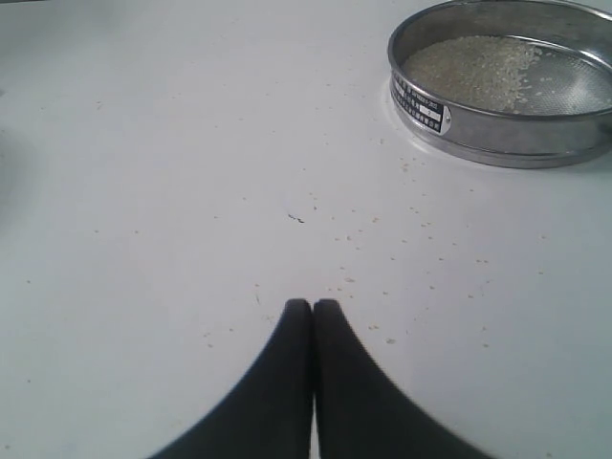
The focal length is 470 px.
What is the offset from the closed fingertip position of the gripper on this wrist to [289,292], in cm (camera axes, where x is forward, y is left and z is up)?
(16.0, 1.1, -1.8)

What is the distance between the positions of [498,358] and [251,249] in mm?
157

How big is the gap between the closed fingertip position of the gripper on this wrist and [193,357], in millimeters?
154

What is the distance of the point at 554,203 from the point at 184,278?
249 millimetres

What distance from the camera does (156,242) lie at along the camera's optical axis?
12.48 inches

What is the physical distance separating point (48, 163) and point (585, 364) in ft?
1.31

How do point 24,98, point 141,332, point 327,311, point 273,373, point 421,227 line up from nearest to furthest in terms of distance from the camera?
point 273,373, point 327,311, point 141,332, point 421,227, point 24,98

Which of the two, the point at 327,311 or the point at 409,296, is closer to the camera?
the point at 327,311

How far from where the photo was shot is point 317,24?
55.7 cm

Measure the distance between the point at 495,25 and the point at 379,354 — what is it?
36.8 centimetres

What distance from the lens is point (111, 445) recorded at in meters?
0.22

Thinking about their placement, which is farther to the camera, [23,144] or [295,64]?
[295,64]

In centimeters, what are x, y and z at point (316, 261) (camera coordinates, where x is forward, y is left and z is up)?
(29.6, -0.7, -3.3)

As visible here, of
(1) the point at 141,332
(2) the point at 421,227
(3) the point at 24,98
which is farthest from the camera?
(3) the point at 24,98

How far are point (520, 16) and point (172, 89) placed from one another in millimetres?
345

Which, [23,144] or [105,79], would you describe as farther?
[105,79]

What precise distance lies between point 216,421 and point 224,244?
0.25 m

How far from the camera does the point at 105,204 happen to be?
1.146ft

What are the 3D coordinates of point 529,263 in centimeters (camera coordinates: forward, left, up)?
(28.4, -13.5, -3.3)

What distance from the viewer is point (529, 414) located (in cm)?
22.0

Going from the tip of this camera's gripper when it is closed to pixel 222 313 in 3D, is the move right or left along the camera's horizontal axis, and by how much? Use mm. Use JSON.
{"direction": "left", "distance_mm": 49}

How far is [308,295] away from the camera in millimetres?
277

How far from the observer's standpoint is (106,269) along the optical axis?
0.30 metres

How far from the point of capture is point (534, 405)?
223 millimetres

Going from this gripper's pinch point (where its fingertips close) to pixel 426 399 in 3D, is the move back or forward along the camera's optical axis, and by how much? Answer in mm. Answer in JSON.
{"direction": "forward", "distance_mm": 109}

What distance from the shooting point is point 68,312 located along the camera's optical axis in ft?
0.92

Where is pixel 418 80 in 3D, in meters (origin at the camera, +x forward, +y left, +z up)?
(0.425, -0.102, 0.115)
